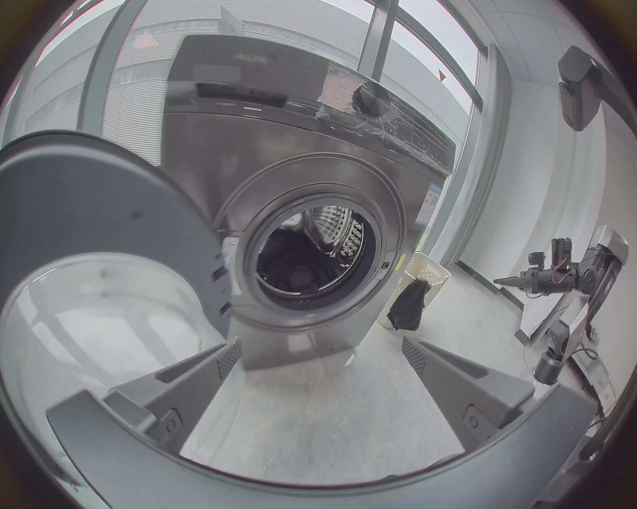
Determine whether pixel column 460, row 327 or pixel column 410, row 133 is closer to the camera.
Pixel column 410, row 133
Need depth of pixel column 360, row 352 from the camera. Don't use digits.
Sixty-nine centimetres
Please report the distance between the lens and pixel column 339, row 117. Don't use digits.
Twenty-one centimetres
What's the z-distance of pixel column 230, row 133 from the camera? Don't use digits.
Eighteen centimetres
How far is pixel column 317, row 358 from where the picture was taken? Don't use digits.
Sixty-one centimetres
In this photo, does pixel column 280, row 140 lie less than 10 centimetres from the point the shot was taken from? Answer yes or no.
No
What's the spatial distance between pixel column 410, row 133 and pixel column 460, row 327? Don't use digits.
One hundred thirty-one centimetres
